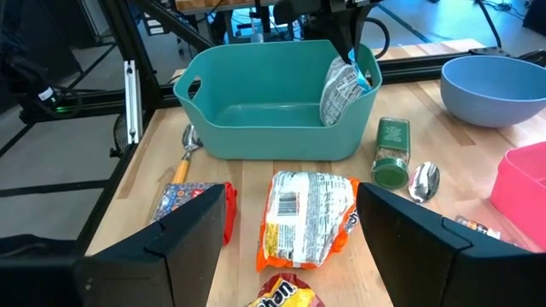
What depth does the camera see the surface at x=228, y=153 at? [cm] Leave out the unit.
41.7
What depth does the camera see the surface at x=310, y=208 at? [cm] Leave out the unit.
30.7
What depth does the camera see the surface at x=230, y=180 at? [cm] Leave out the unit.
40.2
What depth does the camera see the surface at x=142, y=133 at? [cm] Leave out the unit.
51.3
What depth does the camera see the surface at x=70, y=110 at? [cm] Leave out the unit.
58.0
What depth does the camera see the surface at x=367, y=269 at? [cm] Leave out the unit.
28.7
